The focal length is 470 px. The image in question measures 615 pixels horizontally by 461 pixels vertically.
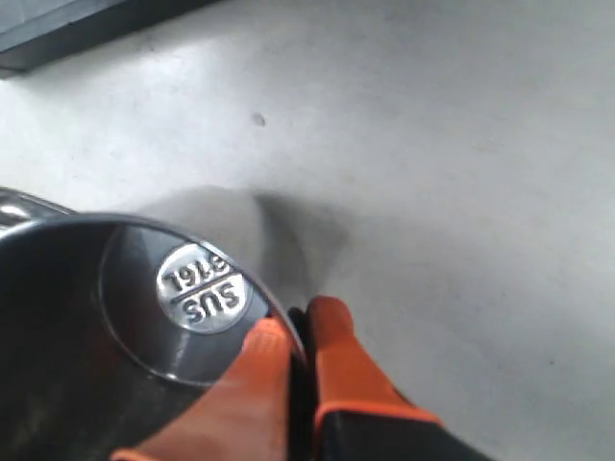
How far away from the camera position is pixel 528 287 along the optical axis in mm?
133

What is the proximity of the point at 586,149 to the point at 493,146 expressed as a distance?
2.2cm

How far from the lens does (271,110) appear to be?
163mm

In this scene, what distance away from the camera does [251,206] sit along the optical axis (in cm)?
17.2

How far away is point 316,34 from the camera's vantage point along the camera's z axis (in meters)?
0.15

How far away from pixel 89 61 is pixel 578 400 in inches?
8.37

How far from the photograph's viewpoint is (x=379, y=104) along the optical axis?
14.6 cm

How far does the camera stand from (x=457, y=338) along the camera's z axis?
0.473ft

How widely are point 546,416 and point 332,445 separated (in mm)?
103

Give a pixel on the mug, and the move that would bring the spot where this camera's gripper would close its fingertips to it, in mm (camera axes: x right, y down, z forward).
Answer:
(126, 327), offset (-56, 5, 30)

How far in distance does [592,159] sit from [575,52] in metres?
0.03

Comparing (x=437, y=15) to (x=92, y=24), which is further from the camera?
(x=92, y=24)

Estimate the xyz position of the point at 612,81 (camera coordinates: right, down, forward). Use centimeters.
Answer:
(7.6, -3.2, 11.8)

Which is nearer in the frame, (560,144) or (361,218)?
(560,144)

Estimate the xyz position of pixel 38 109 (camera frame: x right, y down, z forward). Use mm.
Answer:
(-122, -46, 219)

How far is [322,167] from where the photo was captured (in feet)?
0.52

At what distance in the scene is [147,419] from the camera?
0.14m

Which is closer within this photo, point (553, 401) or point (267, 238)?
point (553, 401)
